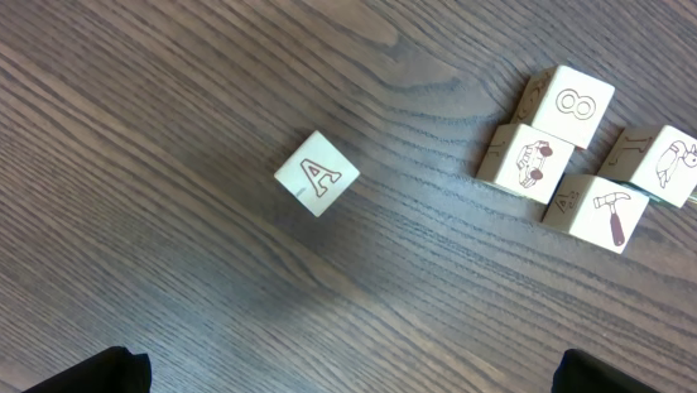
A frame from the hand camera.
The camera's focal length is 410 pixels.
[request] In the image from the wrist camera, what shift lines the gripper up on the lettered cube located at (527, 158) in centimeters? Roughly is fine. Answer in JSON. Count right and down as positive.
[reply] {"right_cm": 9, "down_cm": -2}
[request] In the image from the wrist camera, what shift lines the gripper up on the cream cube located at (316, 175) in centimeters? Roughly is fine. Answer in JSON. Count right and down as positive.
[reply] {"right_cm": -1, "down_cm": -1}
